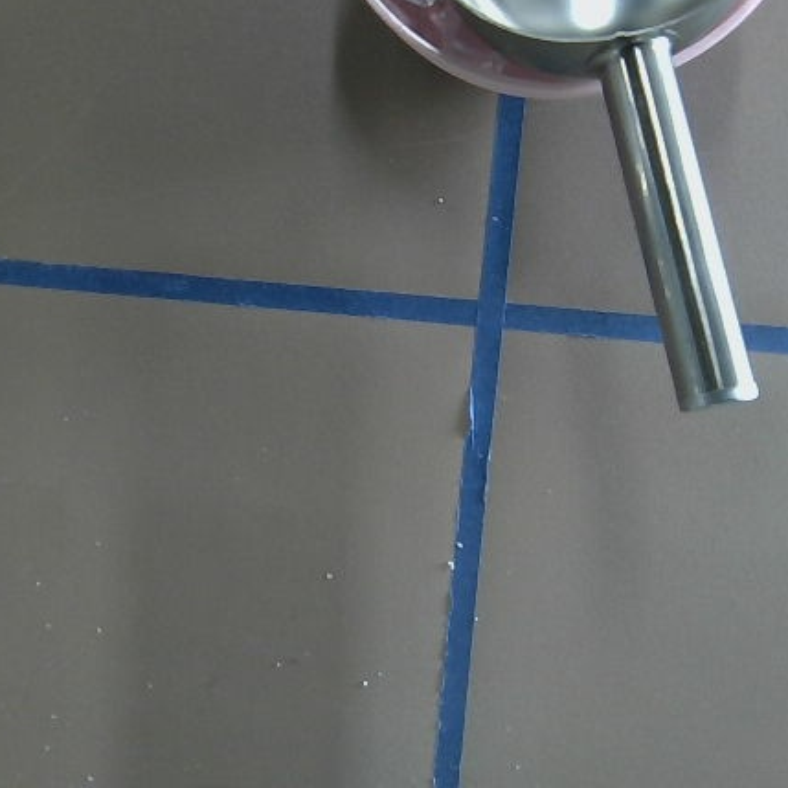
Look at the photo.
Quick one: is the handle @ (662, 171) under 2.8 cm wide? Yes
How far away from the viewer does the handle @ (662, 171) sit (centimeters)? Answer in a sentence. The handle @ (662, 171) is at a depth of 21.4 cm.
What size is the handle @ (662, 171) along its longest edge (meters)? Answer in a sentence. The estimate for the length of the handle @ (662, 171) is 0.093 m.
